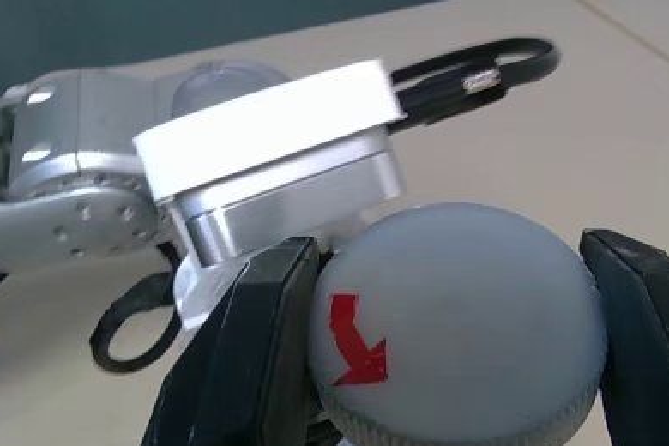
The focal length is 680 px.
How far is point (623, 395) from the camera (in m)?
0.101
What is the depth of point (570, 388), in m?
0.100
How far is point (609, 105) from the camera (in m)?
0.639
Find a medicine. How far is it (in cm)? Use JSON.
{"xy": [458, 347], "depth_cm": 10.4}
